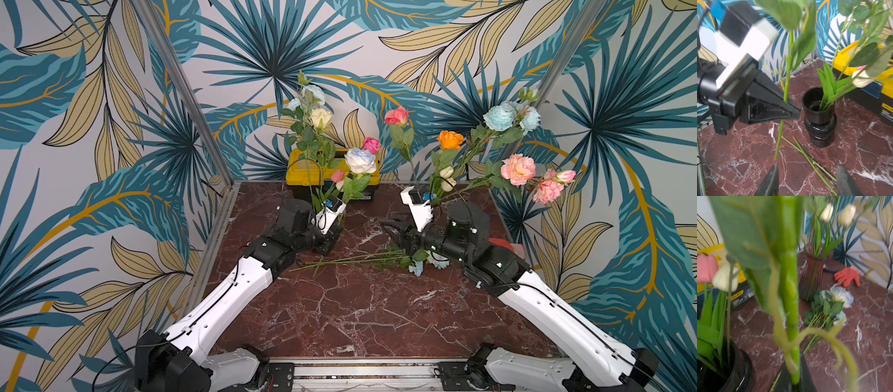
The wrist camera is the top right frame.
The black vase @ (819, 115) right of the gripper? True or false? true
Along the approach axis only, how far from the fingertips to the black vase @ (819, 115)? The forward distance from the fingertips along the gripper's pointing direction to the black vase @ (819, 115) is 228 millimetres.
